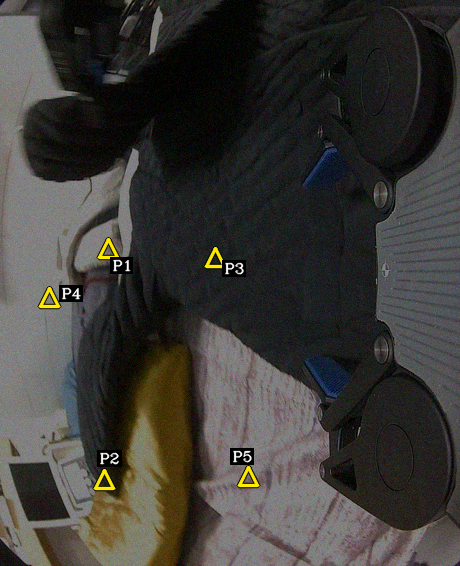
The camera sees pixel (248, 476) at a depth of 21.9cm.
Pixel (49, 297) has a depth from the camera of 141.3cm.
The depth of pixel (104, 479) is 27.6cm.
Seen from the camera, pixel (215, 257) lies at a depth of 25.9cm.
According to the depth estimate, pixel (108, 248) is 79.1cm from the camera.
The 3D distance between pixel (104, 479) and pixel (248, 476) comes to 25.0cm.
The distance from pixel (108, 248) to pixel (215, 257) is 67.3cm.
